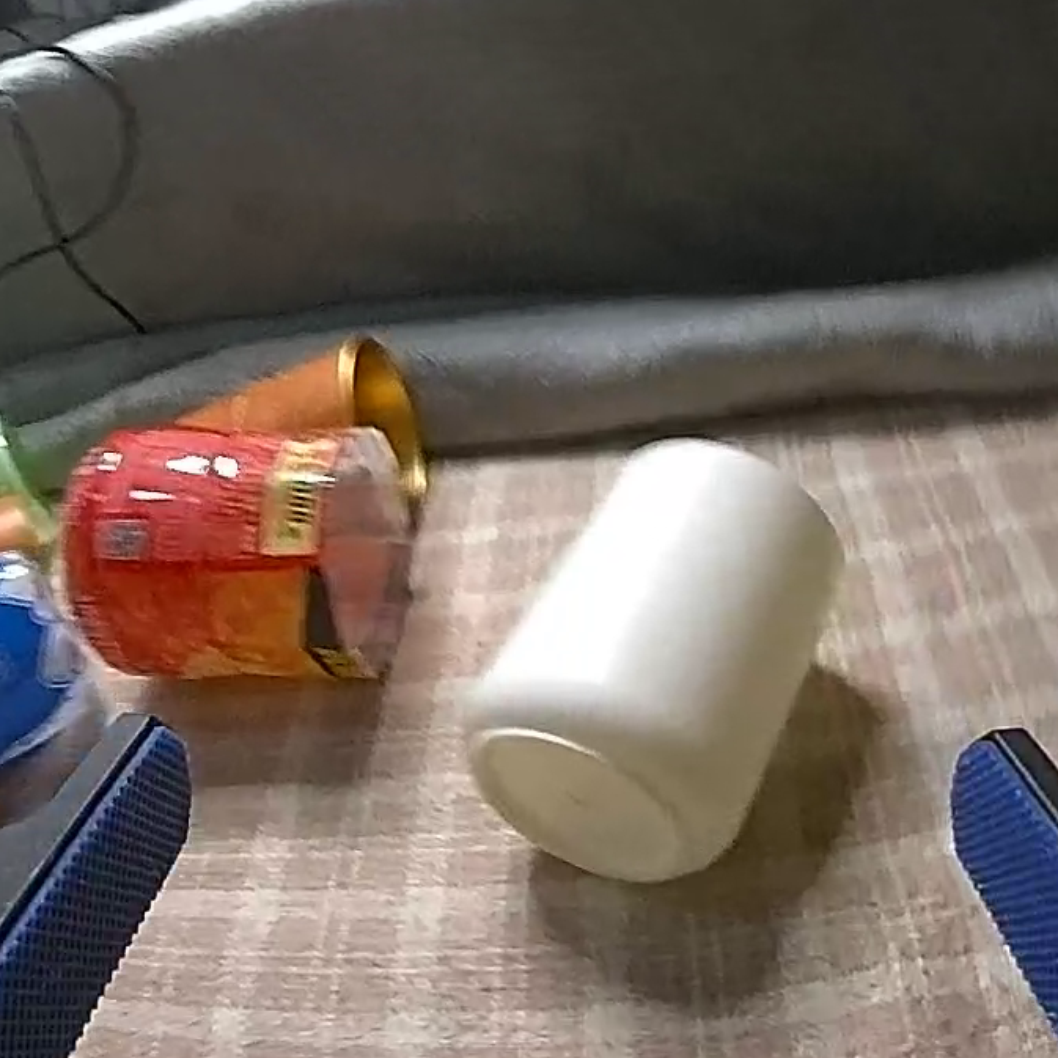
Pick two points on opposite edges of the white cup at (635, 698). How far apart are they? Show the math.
Real size ≈ 11.4 cm
Edge pixels: (556, 857), (757, 456)
Apparent size = √((757 − 556)² + (857 − 456)²) = 449 px
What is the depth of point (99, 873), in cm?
8.7
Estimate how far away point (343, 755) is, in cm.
28.1
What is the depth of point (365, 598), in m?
0.29
